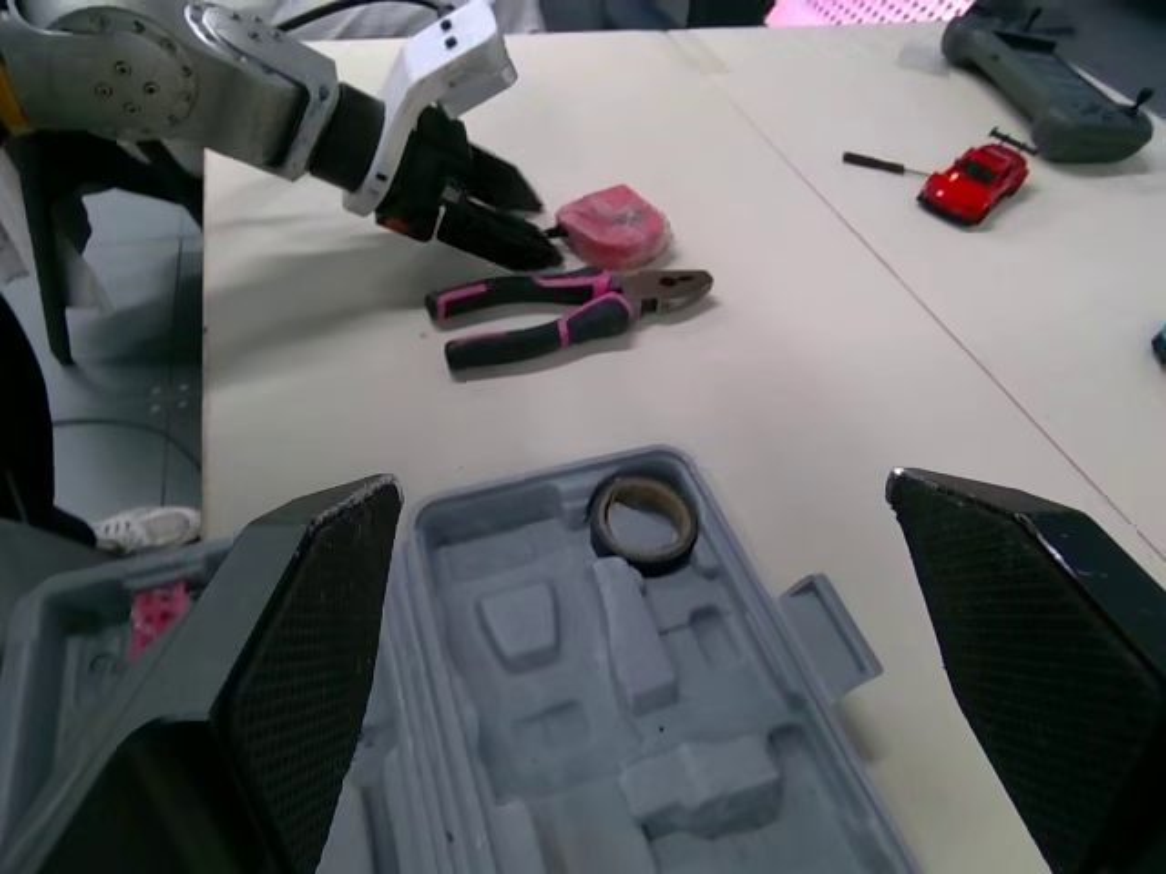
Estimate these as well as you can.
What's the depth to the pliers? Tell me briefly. Close to 14.7in.
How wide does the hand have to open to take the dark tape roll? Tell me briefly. 1.8in or so.
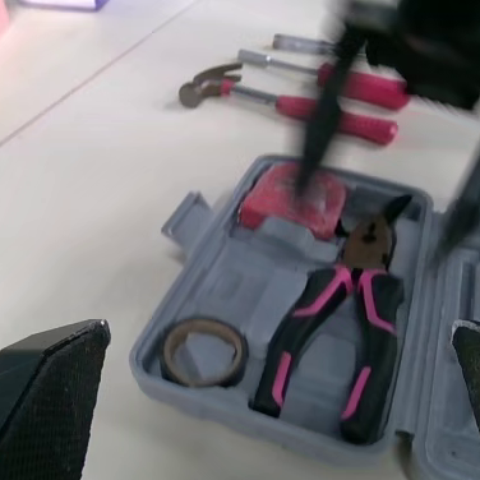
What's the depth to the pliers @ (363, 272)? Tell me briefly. Close to 10.9in.
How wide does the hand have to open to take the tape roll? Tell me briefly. 1.6in or so.
